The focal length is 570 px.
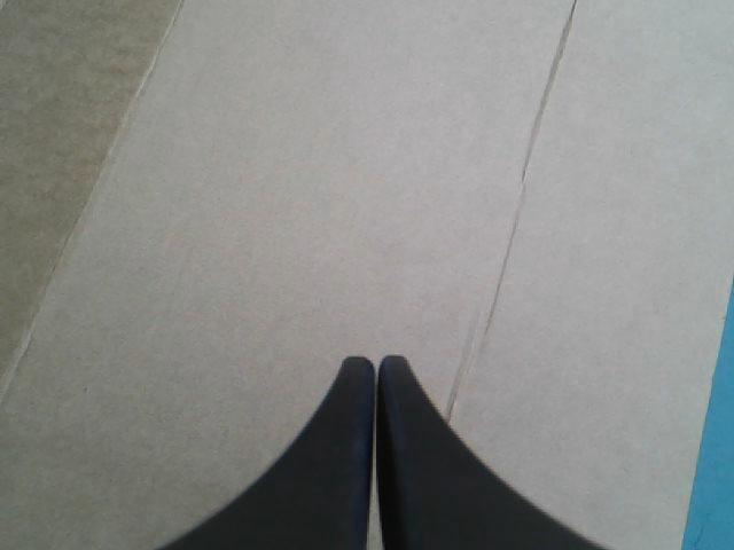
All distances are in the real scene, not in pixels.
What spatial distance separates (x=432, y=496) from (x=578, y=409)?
6.91 inches

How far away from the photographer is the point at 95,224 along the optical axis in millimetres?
237

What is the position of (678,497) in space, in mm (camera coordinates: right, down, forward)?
(120, 96, 220)

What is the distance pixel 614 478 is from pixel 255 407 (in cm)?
14.0

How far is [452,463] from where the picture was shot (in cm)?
7.9

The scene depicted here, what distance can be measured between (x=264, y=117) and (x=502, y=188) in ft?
0.36

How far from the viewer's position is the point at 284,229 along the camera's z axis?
9.34 inches

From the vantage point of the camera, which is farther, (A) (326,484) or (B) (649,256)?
(B) (649,256)

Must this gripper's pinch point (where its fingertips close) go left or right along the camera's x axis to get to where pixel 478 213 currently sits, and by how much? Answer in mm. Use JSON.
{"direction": "right", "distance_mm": 47}

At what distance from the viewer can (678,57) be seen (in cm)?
27.6

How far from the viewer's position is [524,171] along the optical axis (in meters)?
0.25

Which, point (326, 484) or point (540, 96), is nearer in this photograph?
point (326, 484)

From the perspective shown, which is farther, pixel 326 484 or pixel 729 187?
pixel 729 187

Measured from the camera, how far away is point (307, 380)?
22.1 centimetres

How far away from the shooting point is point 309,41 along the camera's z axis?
262mm

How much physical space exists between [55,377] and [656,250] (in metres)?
0.25

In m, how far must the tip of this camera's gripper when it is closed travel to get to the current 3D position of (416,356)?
0.10

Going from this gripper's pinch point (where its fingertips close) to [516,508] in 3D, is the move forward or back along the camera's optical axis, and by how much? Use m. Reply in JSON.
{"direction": "back", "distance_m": 0.055}

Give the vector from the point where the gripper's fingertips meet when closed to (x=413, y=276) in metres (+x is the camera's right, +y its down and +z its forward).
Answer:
(0.018, -0.020, 0.110)

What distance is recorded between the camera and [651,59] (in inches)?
10.84

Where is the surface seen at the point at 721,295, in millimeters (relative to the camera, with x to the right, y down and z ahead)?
(153, 20, 247)

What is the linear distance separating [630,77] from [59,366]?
0.28 m

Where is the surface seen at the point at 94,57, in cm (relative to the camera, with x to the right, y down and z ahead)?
(-12.1, -8.5, 25.6)

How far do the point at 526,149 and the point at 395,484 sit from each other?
0.671 ft

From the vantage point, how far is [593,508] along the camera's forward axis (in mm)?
216
